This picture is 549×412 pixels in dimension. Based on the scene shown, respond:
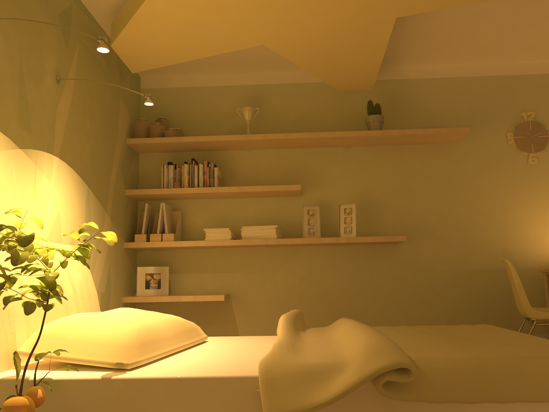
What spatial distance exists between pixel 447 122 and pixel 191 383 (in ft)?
10.3

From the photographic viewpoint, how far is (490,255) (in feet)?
12.2

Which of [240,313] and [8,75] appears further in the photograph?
[240,313]

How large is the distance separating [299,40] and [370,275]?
1.85 meters

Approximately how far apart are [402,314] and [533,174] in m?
1.53

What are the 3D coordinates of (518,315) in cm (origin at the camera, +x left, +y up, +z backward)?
(-187, -84, -364)

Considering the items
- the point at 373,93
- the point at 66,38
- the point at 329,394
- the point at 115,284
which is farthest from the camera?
the point at 373,93

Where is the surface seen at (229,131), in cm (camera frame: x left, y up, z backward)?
(38, 62, -395)

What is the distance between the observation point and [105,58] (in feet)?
10.8

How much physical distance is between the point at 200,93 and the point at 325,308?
2047 millimetres

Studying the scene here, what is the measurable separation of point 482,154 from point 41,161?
320cm

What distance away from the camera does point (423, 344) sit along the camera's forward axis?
6.16 ft

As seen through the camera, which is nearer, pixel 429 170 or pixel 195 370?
pixel 195 370

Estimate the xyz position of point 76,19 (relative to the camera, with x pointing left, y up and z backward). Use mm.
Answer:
(1188, 1123, -2859)

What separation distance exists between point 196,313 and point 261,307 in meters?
0.52

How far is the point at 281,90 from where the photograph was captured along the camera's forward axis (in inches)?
157

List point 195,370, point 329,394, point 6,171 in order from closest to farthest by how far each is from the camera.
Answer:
point 329,394, point 195,370, point 6,171

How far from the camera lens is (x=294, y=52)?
3128mm

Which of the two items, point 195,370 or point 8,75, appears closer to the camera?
point 195,370

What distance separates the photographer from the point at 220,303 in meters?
3.75

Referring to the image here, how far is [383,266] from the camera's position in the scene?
3732 millimetres

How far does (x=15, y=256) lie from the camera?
1418 mm

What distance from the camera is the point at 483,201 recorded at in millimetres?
3773
